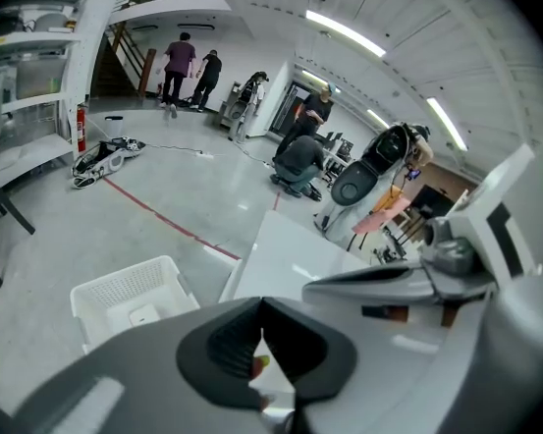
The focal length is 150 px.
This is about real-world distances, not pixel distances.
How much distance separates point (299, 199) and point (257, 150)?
5.732 ft

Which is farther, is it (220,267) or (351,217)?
(351,217)

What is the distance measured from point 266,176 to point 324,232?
111.9cm

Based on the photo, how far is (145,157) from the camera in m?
1.09

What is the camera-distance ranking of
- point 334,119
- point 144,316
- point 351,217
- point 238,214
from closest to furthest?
point 144,316, point 238,214, point 351,217, point 334,119

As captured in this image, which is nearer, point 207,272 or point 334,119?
point 207,272

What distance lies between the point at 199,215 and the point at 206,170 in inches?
28.01

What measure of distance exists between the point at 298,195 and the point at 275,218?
1560 millimetres

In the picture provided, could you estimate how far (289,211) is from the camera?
5.214ft

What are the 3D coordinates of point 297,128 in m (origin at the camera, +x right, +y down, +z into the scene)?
(0.431, -1.449, 2.228)

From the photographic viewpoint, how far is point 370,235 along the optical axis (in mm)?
2559

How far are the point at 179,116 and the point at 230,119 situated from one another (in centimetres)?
160.8

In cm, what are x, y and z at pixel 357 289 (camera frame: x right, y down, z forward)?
(6.3, 5.1, 9.3)

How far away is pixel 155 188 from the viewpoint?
892 mm

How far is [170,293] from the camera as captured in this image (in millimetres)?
488

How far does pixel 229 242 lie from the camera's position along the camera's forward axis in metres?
0.88

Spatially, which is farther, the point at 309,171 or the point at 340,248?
the point at 309,171

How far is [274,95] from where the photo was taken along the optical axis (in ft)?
11.91

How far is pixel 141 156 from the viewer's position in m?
1.07

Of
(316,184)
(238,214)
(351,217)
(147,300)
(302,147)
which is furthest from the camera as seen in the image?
(316,184)

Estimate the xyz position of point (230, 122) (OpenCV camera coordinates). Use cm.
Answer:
(-105.4, -253.9, 349.0)

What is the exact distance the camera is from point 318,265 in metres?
0.43

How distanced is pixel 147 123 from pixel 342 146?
3540mm
